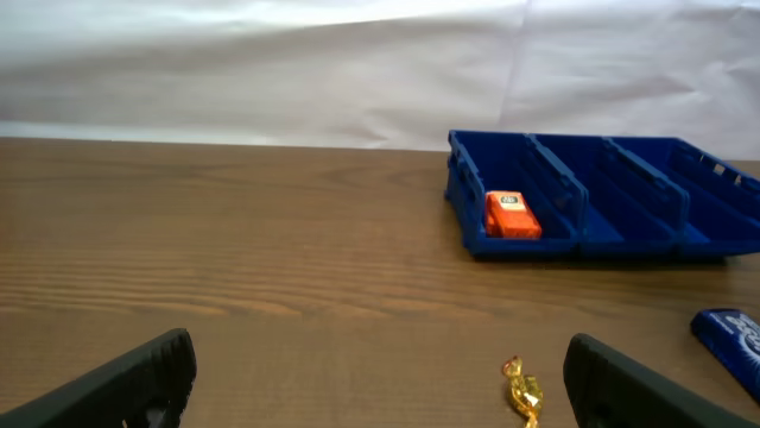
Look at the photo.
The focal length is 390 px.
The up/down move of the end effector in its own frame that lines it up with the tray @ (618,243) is 11.6 cm down.
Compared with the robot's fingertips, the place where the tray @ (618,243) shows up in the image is higher.
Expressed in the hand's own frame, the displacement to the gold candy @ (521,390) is 9.3 cm right, 14.5 cm down and 11.2 cm forward.
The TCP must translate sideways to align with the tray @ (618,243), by 22.2 cm right.
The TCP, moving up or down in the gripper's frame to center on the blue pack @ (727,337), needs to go 13.7 cm down.
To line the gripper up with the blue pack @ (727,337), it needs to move 25.9 cm right.
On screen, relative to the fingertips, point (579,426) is lower.
